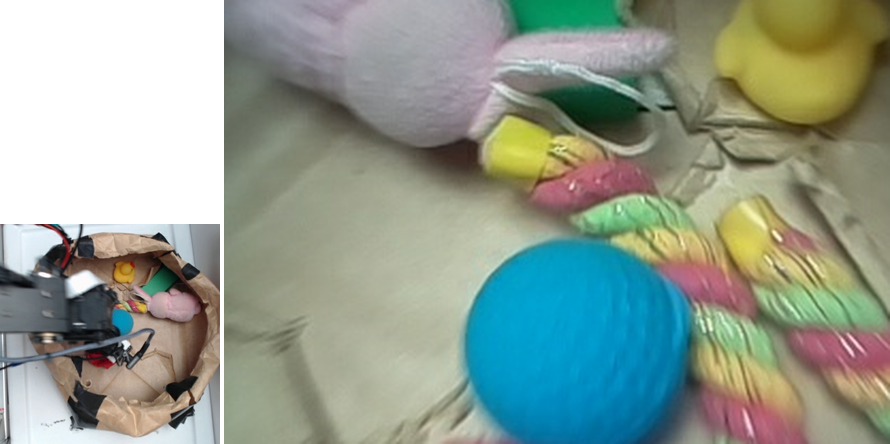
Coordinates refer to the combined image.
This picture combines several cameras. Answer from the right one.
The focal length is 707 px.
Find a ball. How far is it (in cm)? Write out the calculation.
Location: (579, 349)
Opposite edges: (463, 350), (690, 350)
Apparent span = 690 − 463 = 227 px
Actual span ≈ 4.1 cm
Distance = focal length × actual span ÷ apparent span = 707 × 4.1 ÷ 227 = 12.8 cm
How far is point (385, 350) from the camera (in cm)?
15.5
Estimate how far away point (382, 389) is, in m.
0.153
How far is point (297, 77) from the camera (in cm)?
13.6
